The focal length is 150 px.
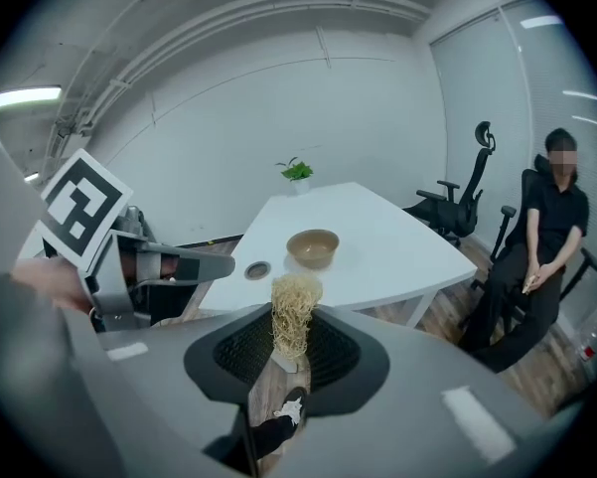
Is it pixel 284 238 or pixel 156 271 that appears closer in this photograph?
pixel 156 271

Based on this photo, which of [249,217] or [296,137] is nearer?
[296,137]

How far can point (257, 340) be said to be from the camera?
0.09 meters

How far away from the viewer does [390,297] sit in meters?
0.23

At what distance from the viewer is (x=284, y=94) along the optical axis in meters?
1.23

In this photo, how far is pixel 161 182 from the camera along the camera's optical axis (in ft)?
5.56

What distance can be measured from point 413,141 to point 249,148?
1.96 meters

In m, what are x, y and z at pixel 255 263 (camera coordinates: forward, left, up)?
(0.373, 0.109, -0.064)

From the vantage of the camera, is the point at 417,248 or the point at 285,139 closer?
the point at 417,248

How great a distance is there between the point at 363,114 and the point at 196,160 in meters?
2.11

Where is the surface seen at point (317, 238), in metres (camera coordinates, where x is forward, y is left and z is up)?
(0.378, -0.048, 0.002)

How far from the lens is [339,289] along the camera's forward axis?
0.27 meters

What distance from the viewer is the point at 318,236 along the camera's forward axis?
0.38 metres

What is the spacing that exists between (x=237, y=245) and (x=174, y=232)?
2542 mm

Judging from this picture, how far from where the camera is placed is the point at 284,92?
1217 millimetres

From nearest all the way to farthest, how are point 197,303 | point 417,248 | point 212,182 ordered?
1. point 417,248
2. point 197,303
3. point 212,182

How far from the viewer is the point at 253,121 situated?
138.2 cm

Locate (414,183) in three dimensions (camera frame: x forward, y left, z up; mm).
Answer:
(1588, -1503, 699)

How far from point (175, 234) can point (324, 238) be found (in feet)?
9.25

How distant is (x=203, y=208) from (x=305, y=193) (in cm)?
177.2

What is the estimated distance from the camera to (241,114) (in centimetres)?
133.3

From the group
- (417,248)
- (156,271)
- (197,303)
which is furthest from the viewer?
(197,303)

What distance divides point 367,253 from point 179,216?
265.5cm
